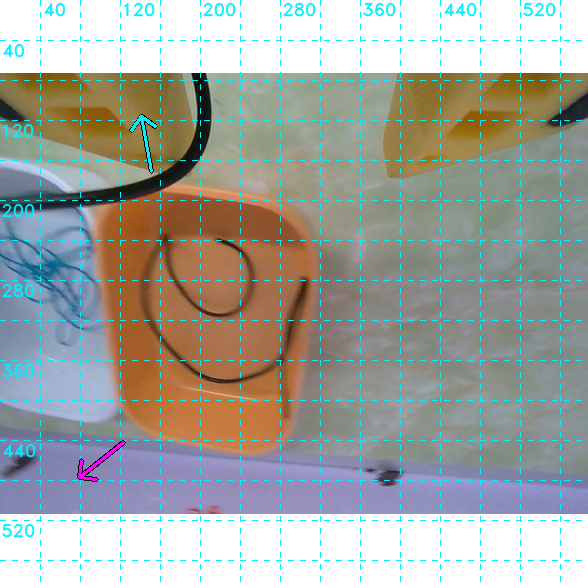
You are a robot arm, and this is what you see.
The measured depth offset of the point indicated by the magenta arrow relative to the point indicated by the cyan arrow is 395 mm.
